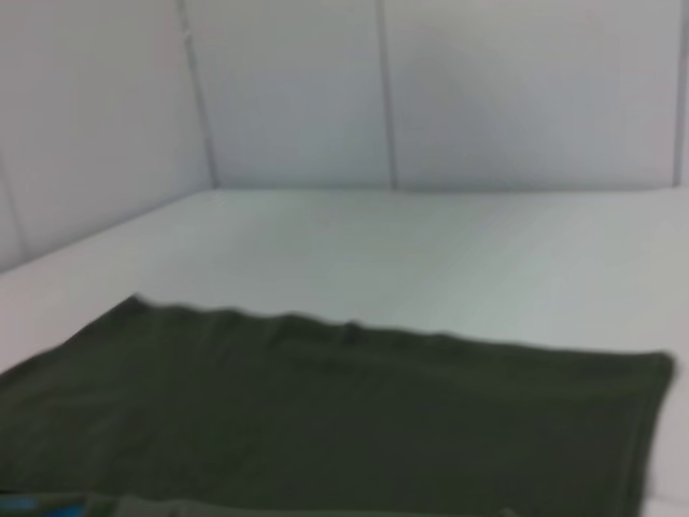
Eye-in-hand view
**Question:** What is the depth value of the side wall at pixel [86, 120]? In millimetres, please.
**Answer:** 996 millimetres

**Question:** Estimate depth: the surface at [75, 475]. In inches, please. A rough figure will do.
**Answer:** 17 inches

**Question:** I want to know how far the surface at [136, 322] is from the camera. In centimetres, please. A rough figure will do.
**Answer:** 66 centimetres

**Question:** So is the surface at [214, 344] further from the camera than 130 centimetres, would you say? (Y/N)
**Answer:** N

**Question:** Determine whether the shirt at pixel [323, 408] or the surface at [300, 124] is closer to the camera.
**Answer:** the shirt at pixel [323, 408]

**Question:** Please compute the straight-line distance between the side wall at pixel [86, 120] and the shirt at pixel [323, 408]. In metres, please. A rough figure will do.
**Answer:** 0.73 metres

